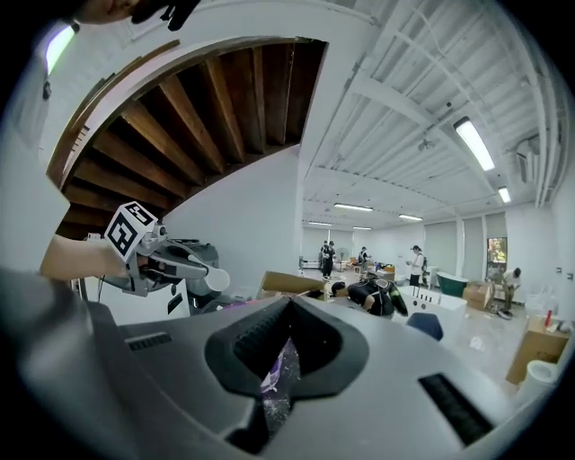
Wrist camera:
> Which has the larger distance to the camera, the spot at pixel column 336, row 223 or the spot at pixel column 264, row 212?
The spot at pixel column 336, row 223.
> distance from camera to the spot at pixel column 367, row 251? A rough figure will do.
510 centimeters.
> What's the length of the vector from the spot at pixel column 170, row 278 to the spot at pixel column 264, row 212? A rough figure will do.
142 centimeters.
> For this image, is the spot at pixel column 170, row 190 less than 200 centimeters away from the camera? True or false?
True.
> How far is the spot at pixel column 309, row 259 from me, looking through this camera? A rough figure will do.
512 centimeters.
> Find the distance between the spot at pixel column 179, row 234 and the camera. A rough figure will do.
140 centimeters.
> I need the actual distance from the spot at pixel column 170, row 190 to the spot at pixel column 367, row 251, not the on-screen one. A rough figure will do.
606 centimeters.
